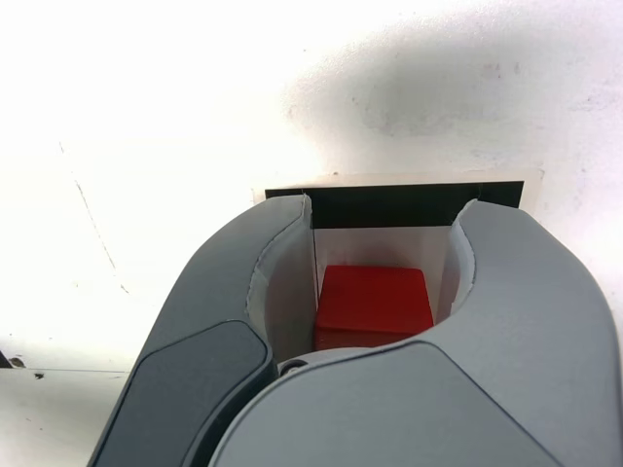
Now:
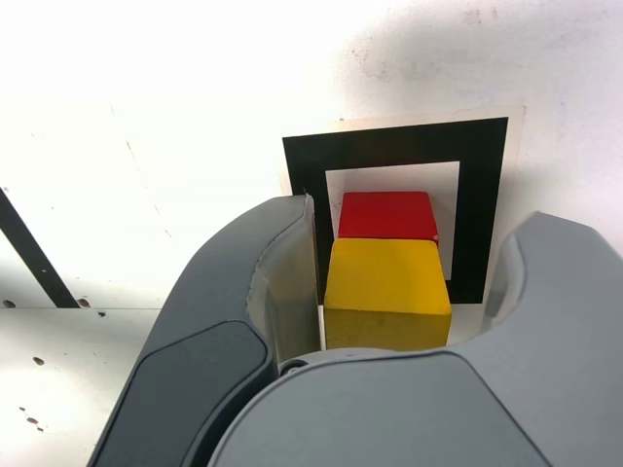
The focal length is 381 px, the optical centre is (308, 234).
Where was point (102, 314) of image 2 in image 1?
[40, 376]
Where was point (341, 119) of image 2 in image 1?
[335, 173]
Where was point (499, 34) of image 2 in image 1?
[520, 92]
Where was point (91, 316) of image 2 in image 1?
[26, 378]
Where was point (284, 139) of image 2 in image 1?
[267, 192]
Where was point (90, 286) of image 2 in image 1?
[25, 344]
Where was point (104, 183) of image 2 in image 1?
[48, 229]
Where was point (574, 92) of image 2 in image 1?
[597, 159]
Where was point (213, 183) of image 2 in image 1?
[181, 236]
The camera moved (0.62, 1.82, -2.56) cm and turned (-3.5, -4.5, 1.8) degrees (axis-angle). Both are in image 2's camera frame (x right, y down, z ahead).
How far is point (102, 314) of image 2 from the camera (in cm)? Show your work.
Match in image 1: (40, 376)
Lens distortion: small
Without the rotation = (40, 376) rotated by (3.5, 4.5, -1.8) degrees = (91, 351)
Parallax in y = 351 - 314 = 37 px
Pixels from centre = 351 - 234 = 117 px
Depth = (focal length * move down - pixels from centre * move ahead) / parallax = (381 * 1.82 - 117 * (-2.56)) / 37 = (693.42 - (-299.52)) / 37 = 992.94 / 37 = 26.8 cm
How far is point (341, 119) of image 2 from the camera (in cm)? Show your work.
Match in image 1: (335, 173)
Lens distortion: small
Without the rotation = (335, 173) rotated by (3.5, 4.5, -1.8) degrees = (363, 147)
Parallax in y = 147 - 119 = 28 px
Pixels from centre = 147 - 234 = -87 px
Depth = (focal length * move down - pixels from centre * move ahead) / parallax = (381 * 1.82 - (-87) * (-2.56)) / 28 = (693.42 - 222.72) / 28 = 470.7 / 28 = 16.8 cm
